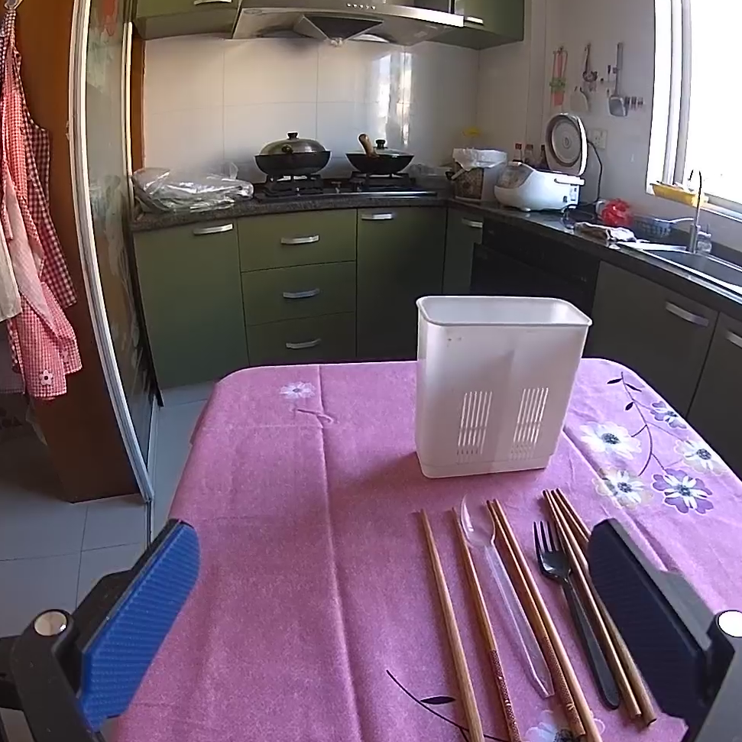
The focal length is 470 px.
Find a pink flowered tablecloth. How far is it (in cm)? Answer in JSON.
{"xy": [319, 544], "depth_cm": 36.3}
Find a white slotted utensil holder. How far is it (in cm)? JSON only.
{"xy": [500, 387], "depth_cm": 39.0}
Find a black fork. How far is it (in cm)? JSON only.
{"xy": [591, 646], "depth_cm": 27.4}
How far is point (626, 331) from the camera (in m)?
1.13
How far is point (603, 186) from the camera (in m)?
1.69
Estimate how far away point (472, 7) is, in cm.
157.9
